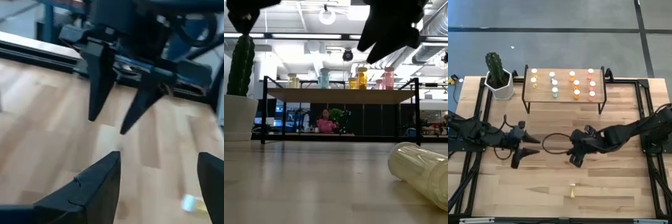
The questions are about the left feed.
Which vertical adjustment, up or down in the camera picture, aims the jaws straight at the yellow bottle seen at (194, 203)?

down

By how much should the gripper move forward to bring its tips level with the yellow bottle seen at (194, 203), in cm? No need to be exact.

21

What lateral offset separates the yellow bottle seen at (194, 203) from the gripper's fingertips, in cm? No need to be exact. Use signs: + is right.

8

